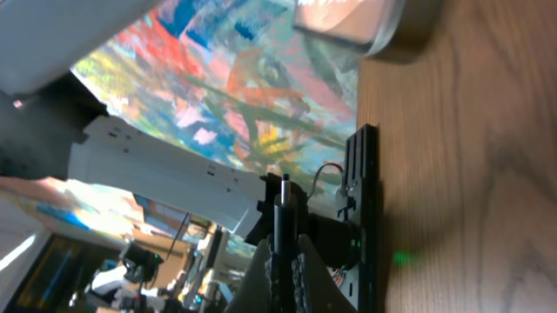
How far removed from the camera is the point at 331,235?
0.349m

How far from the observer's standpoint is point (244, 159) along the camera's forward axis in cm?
137.5

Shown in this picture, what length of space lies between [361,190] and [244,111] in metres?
0.770

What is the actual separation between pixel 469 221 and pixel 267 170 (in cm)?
117.6

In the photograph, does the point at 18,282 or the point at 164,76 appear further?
the point at 18,282

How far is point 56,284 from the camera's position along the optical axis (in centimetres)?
380.0

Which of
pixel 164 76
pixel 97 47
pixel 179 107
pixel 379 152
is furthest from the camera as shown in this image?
pixel 179 107

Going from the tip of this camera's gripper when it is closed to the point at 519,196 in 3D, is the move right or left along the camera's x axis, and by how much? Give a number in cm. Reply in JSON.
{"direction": "right", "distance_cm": 19.8}

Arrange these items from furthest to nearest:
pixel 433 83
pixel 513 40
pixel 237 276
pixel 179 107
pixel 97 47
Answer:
pixel 237 276, pixel 179 107, pixel 433 83, pixel 513 40, pixel 97 47

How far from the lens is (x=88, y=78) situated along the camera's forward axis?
112.4 centimetres

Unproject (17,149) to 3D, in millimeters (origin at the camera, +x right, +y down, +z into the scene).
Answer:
(-220, -4, 239)

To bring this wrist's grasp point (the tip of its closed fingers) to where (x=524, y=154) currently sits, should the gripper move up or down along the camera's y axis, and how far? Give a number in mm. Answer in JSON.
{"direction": "up", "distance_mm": 35}

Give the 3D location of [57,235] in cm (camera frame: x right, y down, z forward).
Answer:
(-310.6, 114.0, 396.9)

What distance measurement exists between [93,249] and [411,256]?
4847 millimetres

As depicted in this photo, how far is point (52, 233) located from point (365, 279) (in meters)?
4.985

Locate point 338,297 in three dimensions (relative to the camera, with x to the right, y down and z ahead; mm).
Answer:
(14, 31, 61)

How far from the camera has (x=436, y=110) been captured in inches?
13.77

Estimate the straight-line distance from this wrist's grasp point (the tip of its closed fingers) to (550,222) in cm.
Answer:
22.6

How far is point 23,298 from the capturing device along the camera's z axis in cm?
363.6

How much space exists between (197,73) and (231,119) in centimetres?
23.8

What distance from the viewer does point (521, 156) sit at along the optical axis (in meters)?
0.235

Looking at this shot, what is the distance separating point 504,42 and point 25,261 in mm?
5156

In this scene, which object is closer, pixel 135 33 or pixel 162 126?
pixel 135 33

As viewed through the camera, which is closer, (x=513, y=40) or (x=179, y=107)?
(x=513, y=40)

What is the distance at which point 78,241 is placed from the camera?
158.69 inches

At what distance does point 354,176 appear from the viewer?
1.446ft

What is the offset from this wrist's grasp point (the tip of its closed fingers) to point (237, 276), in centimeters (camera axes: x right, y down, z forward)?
(-19.8, 59.1, 134.8)
